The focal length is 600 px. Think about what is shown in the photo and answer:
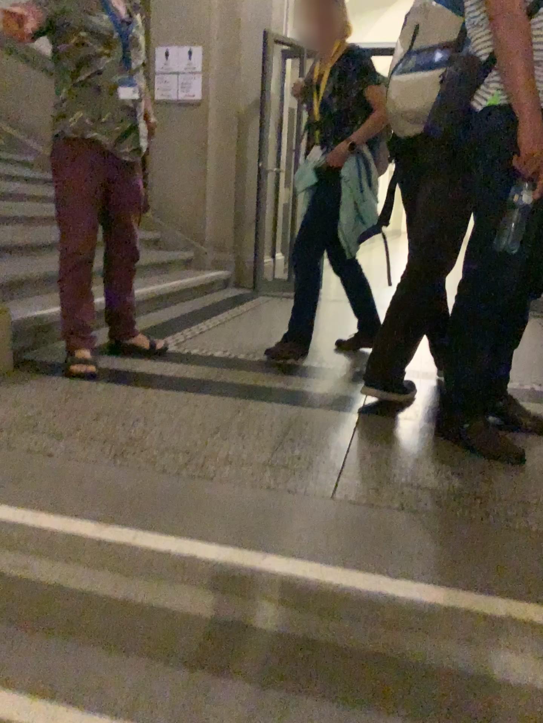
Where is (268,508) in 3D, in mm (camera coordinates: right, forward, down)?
(-4, 1383, 355)

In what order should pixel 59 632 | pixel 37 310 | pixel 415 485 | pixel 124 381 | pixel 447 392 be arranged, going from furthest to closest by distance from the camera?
pixel 37 310 > pixel 124 381 > pixel 447 392 > pixel 415 485 > pixel 59 632

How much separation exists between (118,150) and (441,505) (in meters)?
1.87

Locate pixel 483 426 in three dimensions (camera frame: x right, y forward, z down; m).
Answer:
(0.66, 1.88, 0.23)

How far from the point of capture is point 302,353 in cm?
286

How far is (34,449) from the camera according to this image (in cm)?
163

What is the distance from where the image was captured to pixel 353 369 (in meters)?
2.62

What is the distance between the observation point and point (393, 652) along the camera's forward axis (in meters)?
1.15

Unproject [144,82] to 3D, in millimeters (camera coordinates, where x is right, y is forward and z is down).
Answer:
(-505, 2420, -1089)

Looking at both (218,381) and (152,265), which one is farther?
(152,265)

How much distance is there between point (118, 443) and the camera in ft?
5.57

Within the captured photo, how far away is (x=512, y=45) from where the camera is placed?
147 centimetres

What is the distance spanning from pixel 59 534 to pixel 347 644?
2.07 feet

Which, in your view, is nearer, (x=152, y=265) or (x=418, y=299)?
(x=418, y=299)

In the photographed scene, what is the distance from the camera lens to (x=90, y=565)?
1306 mm

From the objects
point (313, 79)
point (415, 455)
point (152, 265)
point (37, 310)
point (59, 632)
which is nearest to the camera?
point (59, 632)

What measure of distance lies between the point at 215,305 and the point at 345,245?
1.49 metres

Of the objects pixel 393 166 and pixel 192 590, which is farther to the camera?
pixel 393 166

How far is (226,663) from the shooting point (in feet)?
3.65

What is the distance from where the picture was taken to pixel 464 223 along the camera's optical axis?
6.94ft

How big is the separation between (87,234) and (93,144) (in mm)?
355

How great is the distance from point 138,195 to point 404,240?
1220mm

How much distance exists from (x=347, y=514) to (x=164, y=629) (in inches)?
18.2
